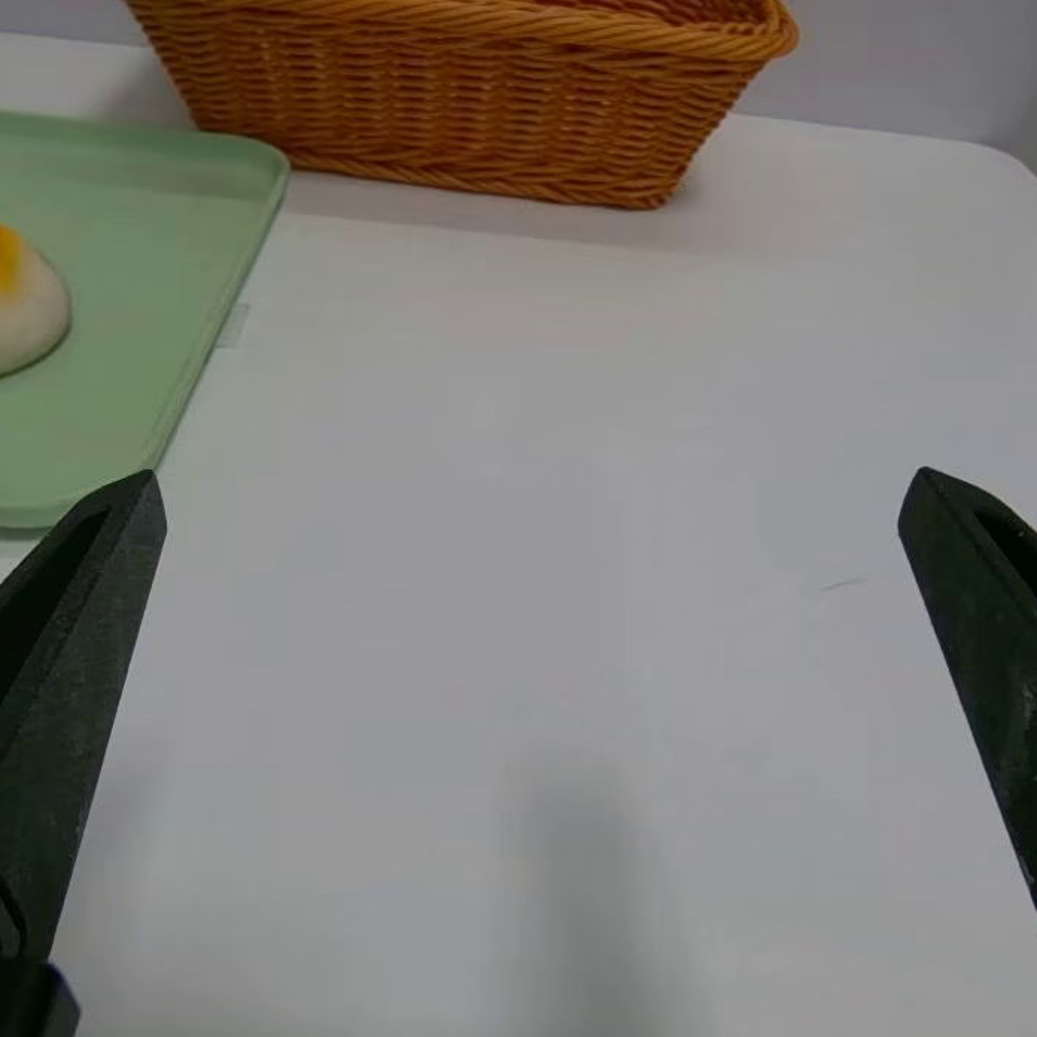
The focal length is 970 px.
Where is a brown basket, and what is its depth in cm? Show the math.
Location: (534, 99)
Endpoints: (188, 104), (732, 104)
Apparent size = 732 - 188 = 544 px
True size ≈ 23.6 cm
Depth = focal length * true size / apparent size = 970 * 23.6 / 544 = 42.1 cm
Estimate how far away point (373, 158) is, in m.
0.44
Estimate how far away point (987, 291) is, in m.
0.42
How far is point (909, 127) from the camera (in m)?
0.58
